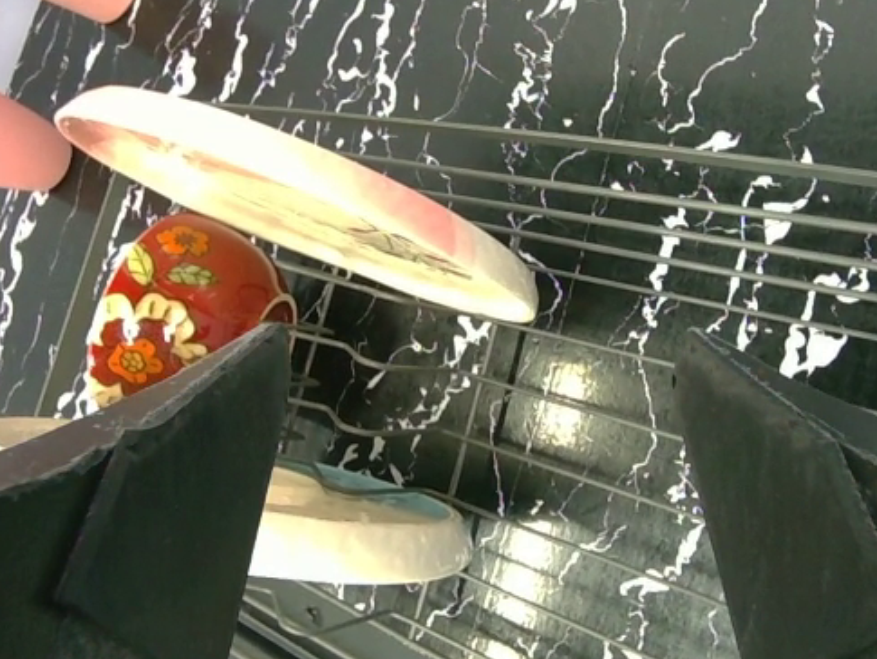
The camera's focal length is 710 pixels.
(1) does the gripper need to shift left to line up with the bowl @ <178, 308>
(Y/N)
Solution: Y
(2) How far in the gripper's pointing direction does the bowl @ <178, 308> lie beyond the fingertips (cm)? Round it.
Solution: 11
